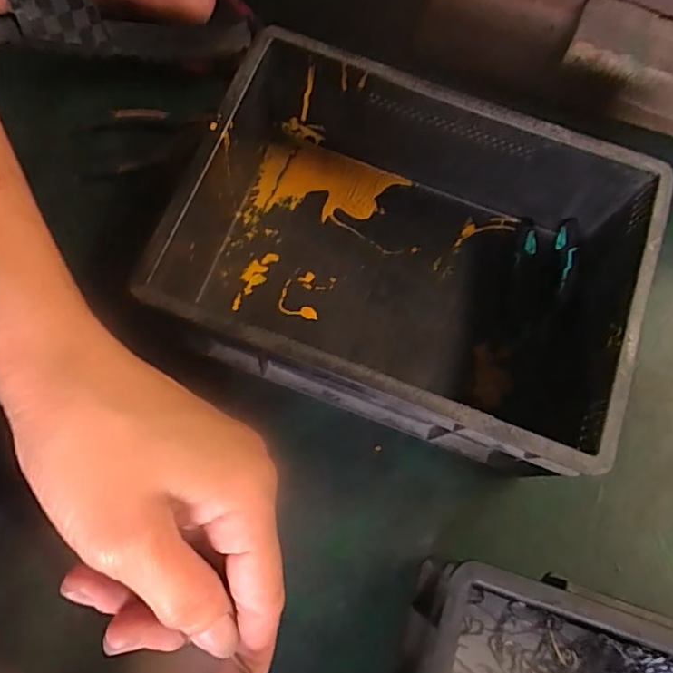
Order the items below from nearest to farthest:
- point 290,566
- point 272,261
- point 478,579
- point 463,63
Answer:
point 478,579
point 290,566
point 272,261
point 463,63

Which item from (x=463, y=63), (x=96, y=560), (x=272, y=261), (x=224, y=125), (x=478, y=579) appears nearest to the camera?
(x=96, y=560)

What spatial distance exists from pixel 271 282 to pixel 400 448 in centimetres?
18.3

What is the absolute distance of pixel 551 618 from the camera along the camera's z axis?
443mm

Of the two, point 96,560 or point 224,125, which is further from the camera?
point 224,125

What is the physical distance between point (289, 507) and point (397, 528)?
9.0cm

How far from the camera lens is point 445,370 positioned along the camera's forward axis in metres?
0.494

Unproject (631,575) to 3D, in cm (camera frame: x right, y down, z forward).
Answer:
(23.7, 19.3, 46.4)

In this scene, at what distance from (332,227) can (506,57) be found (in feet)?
1.064

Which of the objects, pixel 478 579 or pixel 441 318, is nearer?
pixel 478 579

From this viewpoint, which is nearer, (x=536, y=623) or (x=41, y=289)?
(x=41, y=289)

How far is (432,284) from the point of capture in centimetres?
52.5

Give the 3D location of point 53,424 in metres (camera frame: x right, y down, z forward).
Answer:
(-0.077, 0.024, 0.149)

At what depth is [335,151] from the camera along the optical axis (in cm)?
54.0

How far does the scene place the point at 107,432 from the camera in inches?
6.00

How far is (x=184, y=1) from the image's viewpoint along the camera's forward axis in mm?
534

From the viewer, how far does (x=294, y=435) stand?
18.60 inches

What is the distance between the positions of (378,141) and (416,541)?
34.8 centimetres

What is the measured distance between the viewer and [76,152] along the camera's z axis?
1.742 feet

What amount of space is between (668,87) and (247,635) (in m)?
0.620

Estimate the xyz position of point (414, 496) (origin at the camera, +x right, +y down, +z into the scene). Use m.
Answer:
(0.065, 0.133, 0.470)

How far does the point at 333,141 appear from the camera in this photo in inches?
20.79

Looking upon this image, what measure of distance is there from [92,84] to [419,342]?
1.334ft
